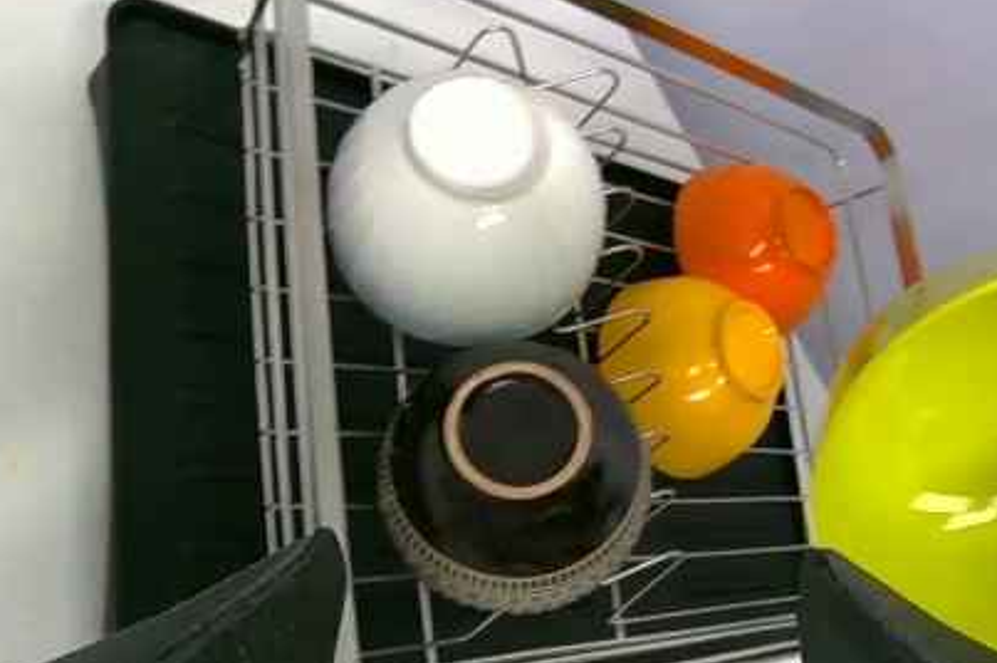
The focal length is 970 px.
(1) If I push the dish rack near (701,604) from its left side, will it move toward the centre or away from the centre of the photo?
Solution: away from the centre
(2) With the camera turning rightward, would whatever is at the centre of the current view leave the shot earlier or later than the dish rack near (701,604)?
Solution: earlier
